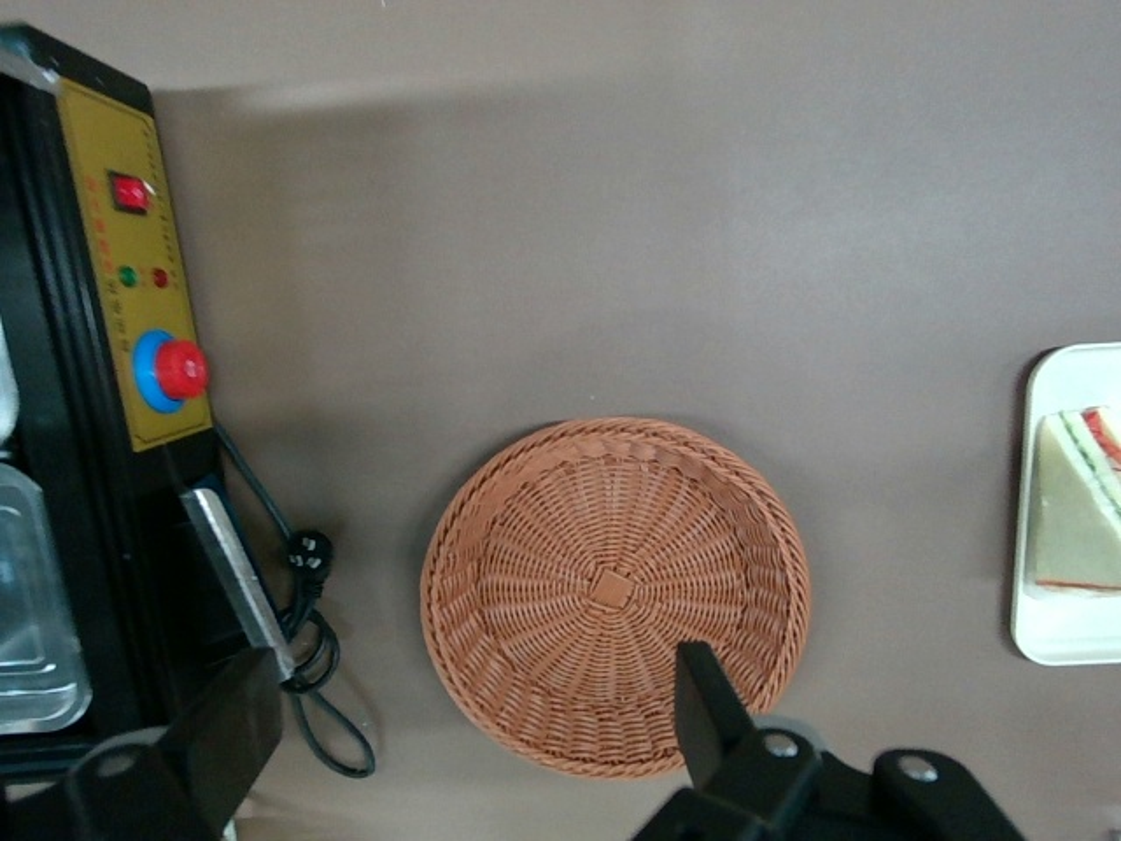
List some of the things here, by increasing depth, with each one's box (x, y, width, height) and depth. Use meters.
1. clear plastic container: [0, 322, 19, 123]; 0.413 m
2. black yellow control box: [0, 25, 245, 755]; 0.422 m
3. clear plastic container: [0, 464, 91, 270]; 0.471 m
4. sandwich: [1028, 406, 93, 186]; 0.499 m
5. round wicker basket: [422, 419, 387, 359]; 0.549 m
6. white rectangular plate: [1012, 343, 109, 323]; 0.559 m

